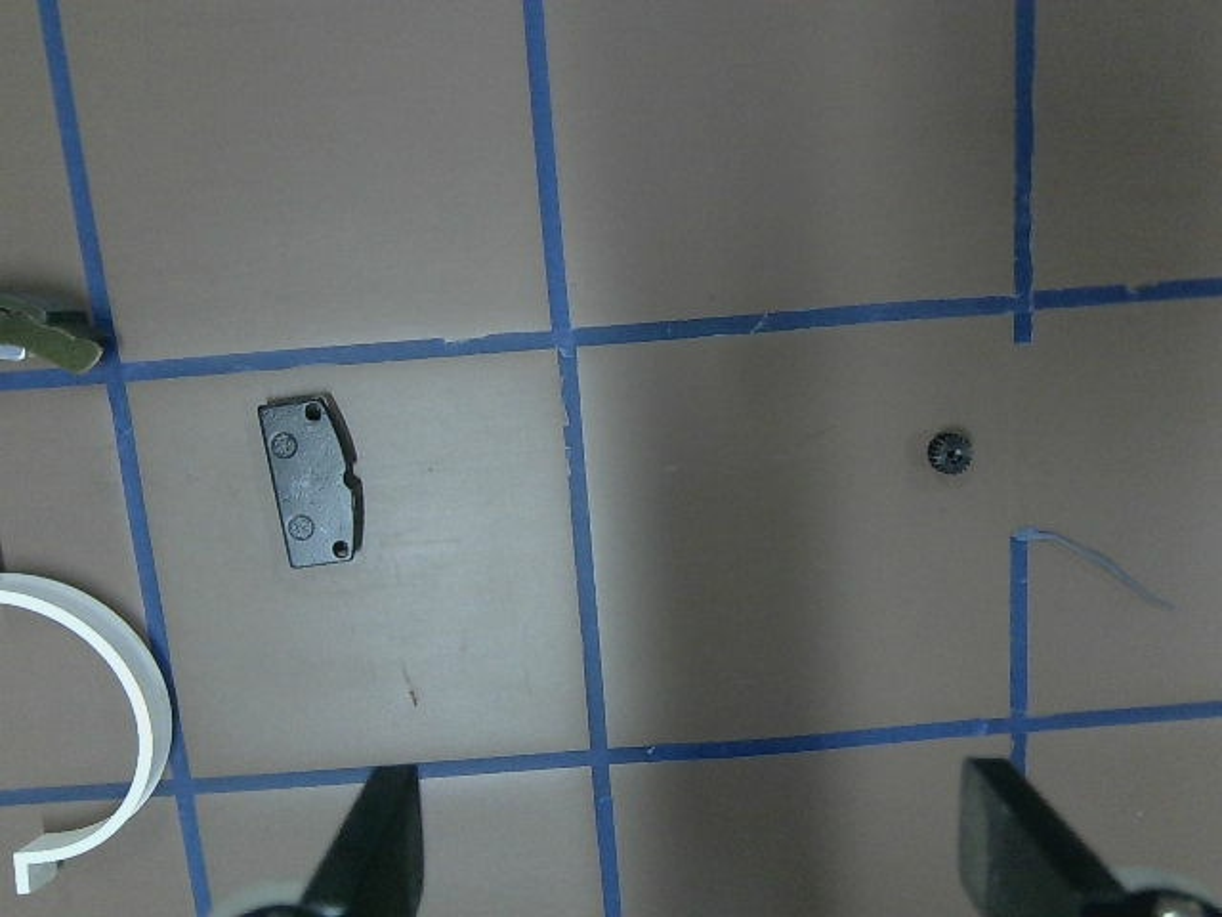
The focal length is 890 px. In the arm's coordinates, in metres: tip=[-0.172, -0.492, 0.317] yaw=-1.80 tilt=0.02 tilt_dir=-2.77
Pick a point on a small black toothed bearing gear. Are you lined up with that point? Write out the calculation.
Small black toothed bearing gear: pixel (948, 449)
Where the gripper would land: (636, 489)
Gap right in the picture: about 0.166 m
Gap up in the picture: about 0.019 m
Picture right, in the arm's axes = (cos(yaw), sin(yaw)) = (cos(-1.80), sin(-1.80)) = (-0.227, -0.974)
Picture up, in the arm's axes = (-sin(yaw), cos(yaw)) = (0.974, -0.227)
Move = gap right * picture right + gap up * picture up = 0.166 * (-0.227, -0.974) + 0.019 * (0.974, -0.227) = (-0.019, -0.166) m
Target = tip + move = (-0.172, -0.492) + (-0.019, -0.166) = (-0.191, -0.658) m
Distance to move = sqrt((-0.019)^2 + (-0.166)^2) = 0.167 m
Lined up (within 0.02 m)? 0.167 >= 0.02, so no
